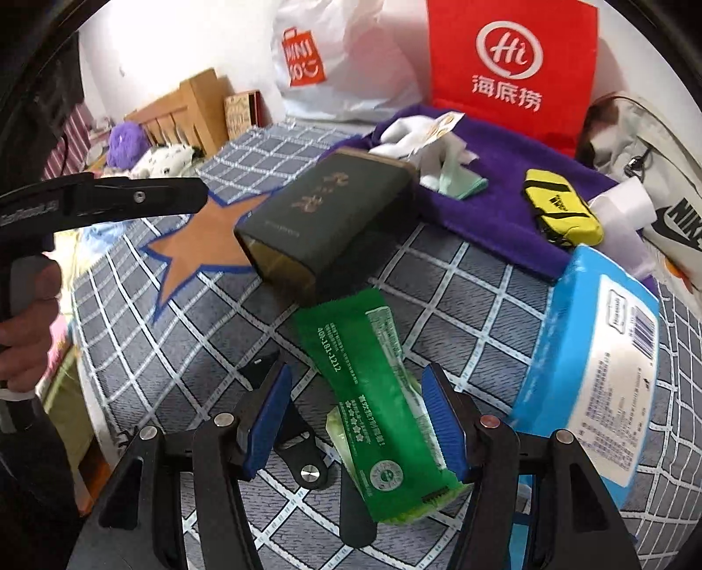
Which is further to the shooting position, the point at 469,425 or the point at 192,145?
the point at 192,145

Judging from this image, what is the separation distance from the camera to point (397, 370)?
13.5cm

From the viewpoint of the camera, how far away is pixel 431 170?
0.752ft

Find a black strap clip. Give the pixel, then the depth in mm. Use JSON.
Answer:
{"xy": [302, 456], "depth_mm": 139}

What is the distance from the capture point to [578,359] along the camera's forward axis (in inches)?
3.84

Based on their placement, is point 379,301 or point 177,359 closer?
point 379,301

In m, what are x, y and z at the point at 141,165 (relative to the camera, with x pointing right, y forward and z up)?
(-1.128, 0.948, 0.696)

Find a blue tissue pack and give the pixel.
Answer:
[592, 372]

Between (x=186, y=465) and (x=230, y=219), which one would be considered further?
(x=230, y=219)

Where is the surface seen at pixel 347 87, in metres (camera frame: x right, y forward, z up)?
(-0.013, 0.298, 0.300)

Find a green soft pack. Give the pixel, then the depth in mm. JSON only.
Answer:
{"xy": [381, 403], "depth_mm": 128}

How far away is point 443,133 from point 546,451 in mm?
236

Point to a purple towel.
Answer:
(496,210)

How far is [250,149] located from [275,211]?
0.934 ft

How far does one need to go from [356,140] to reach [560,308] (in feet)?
0.822

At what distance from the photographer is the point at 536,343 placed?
0.530 ft

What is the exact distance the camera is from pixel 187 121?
2.361ft

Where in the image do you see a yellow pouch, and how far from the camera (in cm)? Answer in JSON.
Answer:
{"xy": [561, 213], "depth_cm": 19.4}

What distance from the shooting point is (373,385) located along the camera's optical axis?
133 millimetres

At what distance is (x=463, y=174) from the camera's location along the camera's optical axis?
0.230 meters

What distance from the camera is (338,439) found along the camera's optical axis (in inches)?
4.93

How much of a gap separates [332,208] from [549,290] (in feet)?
0.601
